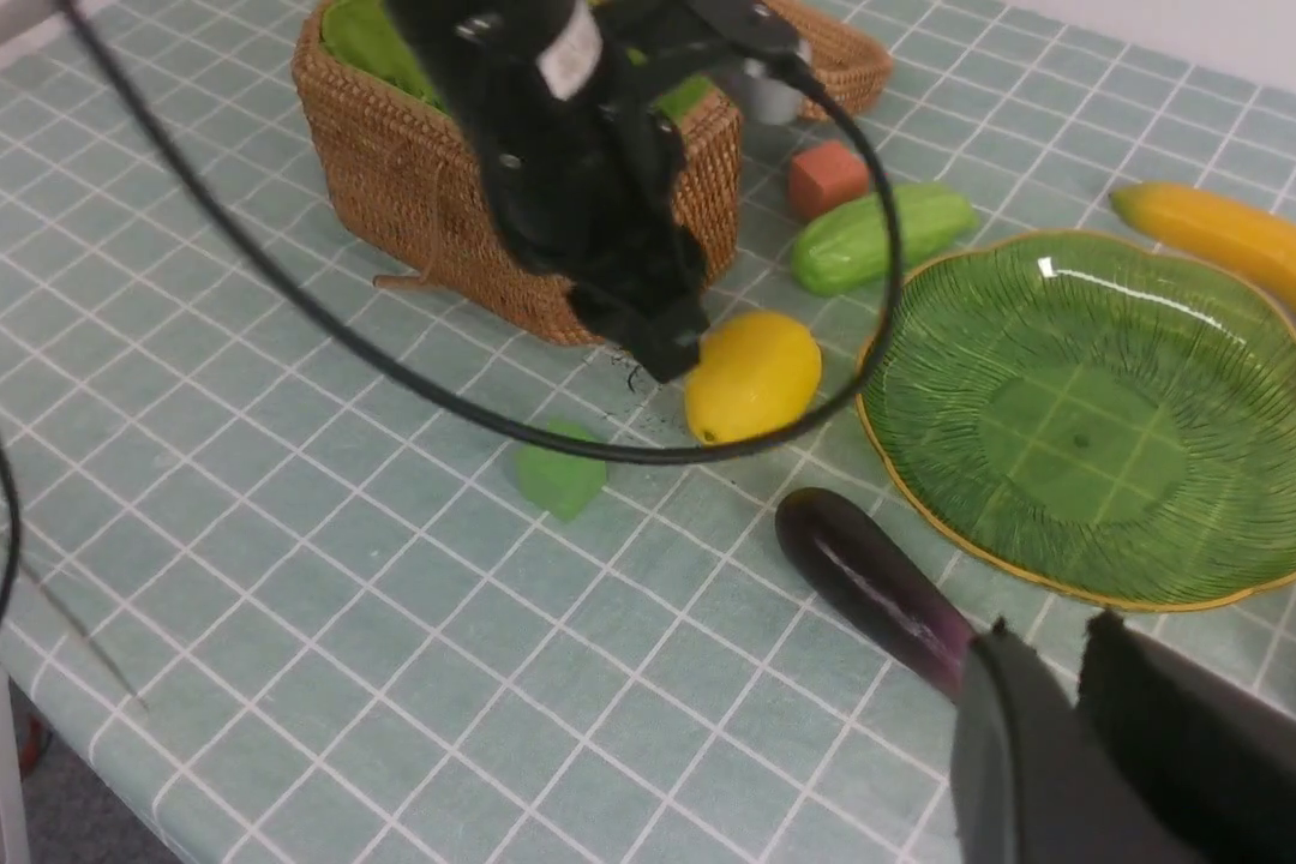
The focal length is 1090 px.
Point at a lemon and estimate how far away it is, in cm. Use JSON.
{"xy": [751, 385], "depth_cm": 57.1}
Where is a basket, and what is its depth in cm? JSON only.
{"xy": [399, 166], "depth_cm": 63.0}
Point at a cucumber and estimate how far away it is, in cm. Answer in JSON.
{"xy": [841, 241], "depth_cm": 65.1}
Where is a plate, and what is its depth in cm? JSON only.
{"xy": [1114, 424], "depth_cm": 60.8}
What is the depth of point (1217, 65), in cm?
80.0
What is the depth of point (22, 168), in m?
0.80
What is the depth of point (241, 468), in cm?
61.7
